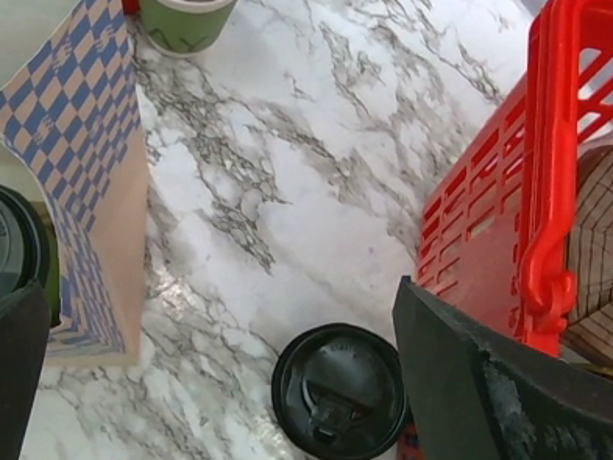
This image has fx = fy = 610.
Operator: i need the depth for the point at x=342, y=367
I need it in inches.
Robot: About 17.1 in
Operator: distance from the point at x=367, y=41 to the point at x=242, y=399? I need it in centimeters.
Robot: About 31.4 cm
